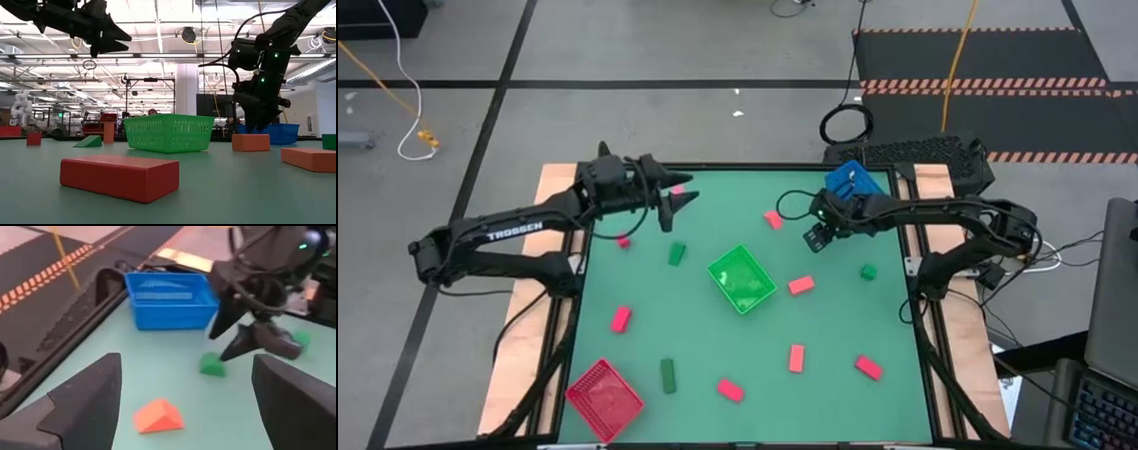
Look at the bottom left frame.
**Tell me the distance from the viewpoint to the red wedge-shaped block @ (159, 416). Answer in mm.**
394 mm or so.

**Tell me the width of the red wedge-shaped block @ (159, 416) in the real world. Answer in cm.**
Just about 3.7 cm.

